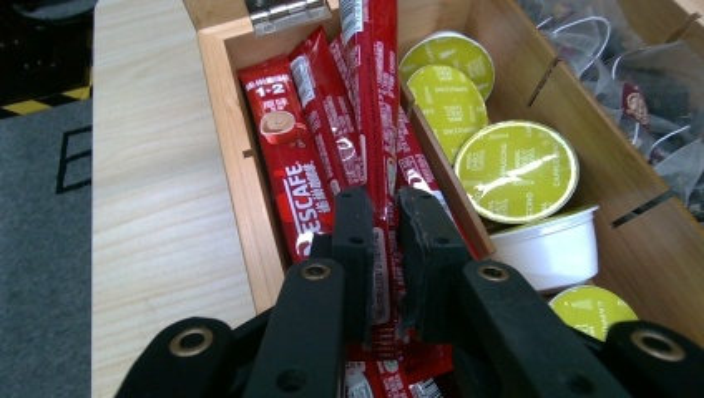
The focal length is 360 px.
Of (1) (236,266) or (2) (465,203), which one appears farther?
(1) (236,266)

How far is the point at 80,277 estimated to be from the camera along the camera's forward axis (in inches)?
32.93

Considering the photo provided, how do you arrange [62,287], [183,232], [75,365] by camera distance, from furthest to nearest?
[62,287] → [75,365] → [183,232]

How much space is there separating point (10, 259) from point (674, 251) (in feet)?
3.918

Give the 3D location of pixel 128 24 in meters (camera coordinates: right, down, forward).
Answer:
(-0.181, -0.142, 0.289)

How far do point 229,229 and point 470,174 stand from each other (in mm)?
135

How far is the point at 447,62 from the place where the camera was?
0.629 feet

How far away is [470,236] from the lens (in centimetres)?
12.8

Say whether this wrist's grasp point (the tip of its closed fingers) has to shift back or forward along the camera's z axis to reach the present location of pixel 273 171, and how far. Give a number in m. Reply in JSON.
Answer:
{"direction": "forward", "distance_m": 0.028}

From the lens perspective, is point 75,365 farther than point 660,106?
Yes

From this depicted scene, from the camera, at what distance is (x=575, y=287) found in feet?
0.449

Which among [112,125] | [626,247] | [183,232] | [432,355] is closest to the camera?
[432,355]

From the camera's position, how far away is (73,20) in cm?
114.5

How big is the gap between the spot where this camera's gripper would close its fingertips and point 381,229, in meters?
0.017

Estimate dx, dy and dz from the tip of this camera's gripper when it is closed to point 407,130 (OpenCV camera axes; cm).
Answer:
(1.2, -3.5, 2.9)

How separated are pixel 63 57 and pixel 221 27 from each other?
1285 millimetres

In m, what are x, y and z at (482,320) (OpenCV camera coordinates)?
(0.023, 0.021, 0.062)

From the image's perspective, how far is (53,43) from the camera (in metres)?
1.111

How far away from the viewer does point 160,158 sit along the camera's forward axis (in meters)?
0.232

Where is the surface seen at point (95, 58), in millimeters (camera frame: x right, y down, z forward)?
(-197, -108, 274)

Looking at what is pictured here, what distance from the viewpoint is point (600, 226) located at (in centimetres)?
16.0

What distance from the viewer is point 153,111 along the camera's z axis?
248 millimetres

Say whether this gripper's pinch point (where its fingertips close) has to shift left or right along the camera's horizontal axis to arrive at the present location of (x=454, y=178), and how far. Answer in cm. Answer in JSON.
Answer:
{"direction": "right", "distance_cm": 2.8}

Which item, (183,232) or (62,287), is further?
(62,287)

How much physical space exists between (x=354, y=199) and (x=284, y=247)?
4.9cm

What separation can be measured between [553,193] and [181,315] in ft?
0.627

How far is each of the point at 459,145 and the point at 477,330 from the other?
13.3 centimetres
